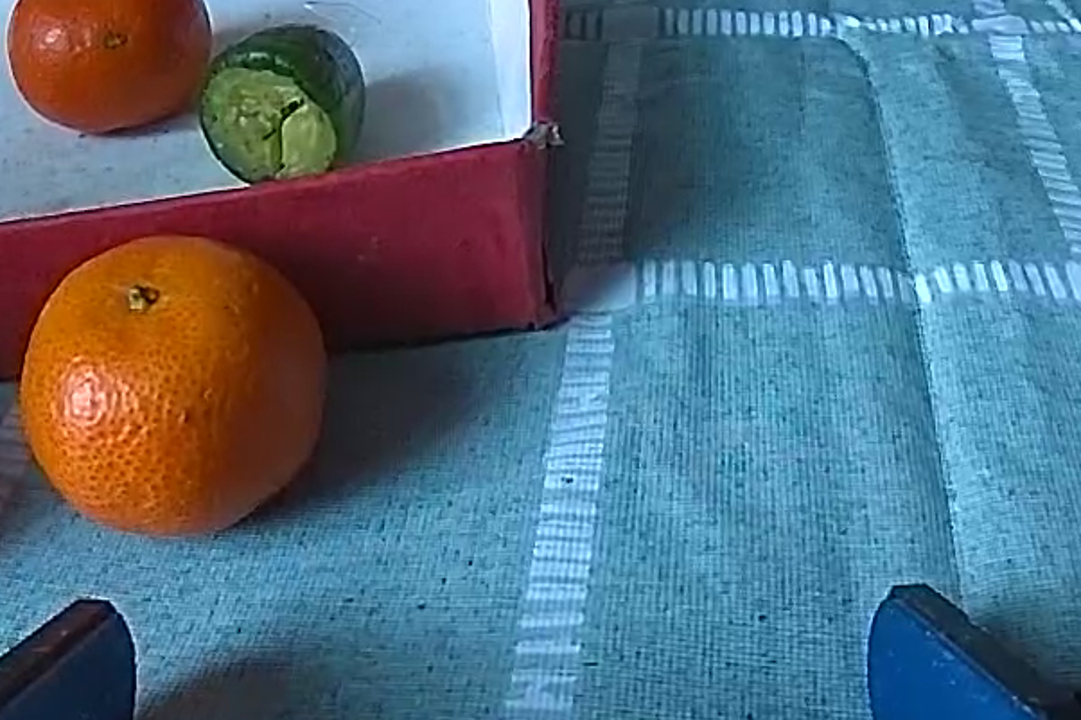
The distance from the camera to the orange at (x=173, y=386) is 17.0 cm.
In reality, the orange at (x=173, y=386) is 4.2 cm wide.
